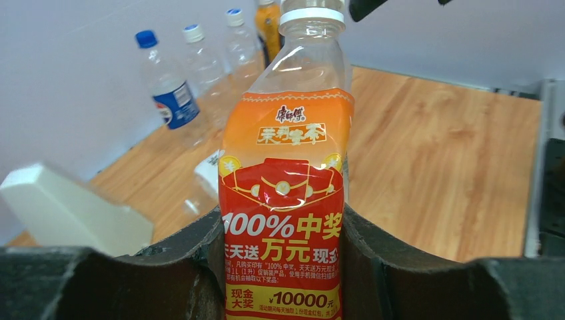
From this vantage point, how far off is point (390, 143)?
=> Roughly 0.541 meters.
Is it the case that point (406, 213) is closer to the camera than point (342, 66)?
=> no
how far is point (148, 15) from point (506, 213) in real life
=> They're about 0.745 meters apart.
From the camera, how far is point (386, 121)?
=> Roughly 0.585 meters from the viewpoint.
